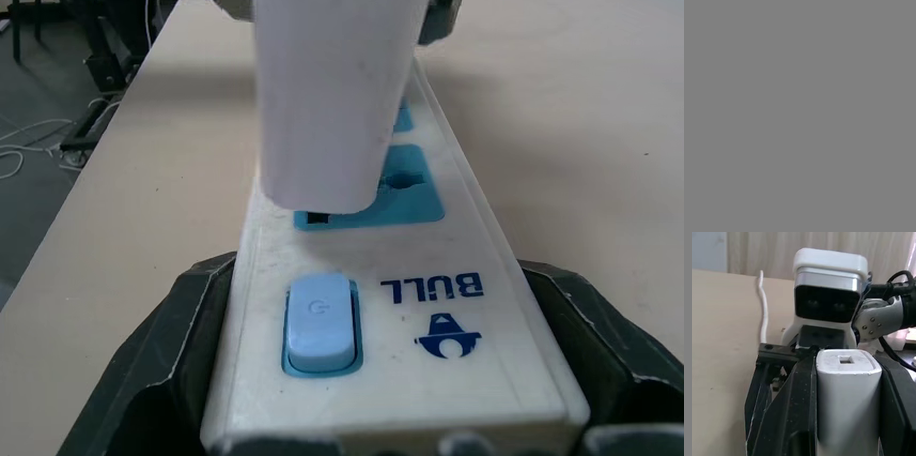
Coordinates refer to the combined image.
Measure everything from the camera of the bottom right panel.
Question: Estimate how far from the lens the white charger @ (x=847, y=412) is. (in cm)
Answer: About 7.5 cm

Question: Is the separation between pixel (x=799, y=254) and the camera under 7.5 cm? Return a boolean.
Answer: False

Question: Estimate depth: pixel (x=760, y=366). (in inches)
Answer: About 6.8 in

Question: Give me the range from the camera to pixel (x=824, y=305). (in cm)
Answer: About 15.5 cm

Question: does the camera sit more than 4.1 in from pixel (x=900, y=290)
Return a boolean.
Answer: True

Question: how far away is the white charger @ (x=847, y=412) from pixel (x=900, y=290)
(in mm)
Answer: About 220 mm

